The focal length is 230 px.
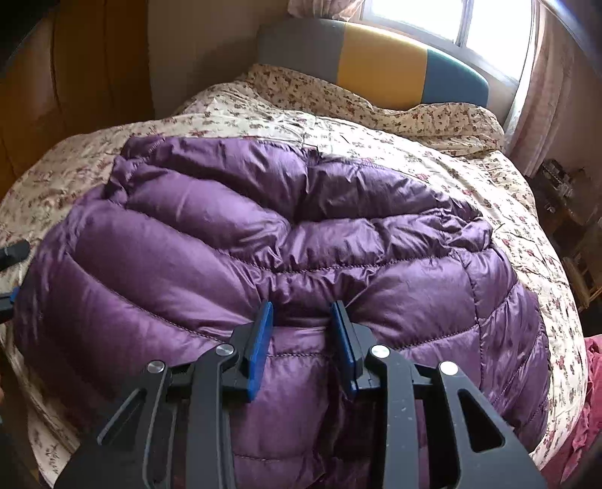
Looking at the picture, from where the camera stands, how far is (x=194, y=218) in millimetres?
141

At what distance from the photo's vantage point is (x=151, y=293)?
0.333 ft

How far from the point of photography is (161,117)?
4.315 feet

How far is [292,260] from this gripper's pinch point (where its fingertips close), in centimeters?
3.6

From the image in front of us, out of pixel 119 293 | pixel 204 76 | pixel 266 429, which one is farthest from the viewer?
pixel 204 76

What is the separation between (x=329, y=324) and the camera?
0.414 feet

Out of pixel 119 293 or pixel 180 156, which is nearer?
pixel 119 293

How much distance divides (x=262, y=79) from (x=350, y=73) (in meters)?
0.369

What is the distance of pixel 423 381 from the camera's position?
62 millimetres

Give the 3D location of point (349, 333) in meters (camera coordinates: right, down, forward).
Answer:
(0.020, 0.033, 0.088)

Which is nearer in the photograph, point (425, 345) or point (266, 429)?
point (266, 429)

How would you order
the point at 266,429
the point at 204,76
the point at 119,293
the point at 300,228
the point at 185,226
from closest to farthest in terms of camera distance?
1. the point at 266,429
2. the point at 119,293
3. the point at 185,226
4. the point at 300,228
5. the point at 204,76

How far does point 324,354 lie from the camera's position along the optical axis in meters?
0.108

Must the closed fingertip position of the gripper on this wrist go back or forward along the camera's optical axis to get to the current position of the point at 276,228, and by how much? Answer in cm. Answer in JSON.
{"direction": "forward", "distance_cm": 2.8}

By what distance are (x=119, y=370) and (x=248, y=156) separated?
18.5 cm

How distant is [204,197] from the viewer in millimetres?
152

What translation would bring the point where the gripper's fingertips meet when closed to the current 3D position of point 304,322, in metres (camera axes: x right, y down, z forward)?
(0.001, 0.003, -0.002)

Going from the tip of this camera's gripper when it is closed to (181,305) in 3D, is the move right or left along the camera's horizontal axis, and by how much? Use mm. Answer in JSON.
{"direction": "left", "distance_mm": 61}

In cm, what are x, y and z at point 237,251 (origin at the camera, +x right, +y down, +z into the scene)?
(-4.0, -0.1, 14.1)

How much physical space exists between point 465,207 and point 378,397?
0.760 ft

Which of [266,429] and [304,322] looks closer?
[266,429]

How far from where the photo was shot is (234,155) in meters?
0.185

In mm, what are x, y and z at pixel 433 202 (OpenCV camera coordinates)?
(130, -49, 197)

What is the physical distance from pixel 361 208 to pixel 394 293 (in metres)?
0.086

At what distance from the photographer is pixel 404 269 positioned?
0.138 meters

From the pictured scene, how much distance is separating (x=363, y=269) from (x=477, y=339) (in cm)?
9.0

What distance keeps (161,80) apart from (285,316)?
1862 millimetres
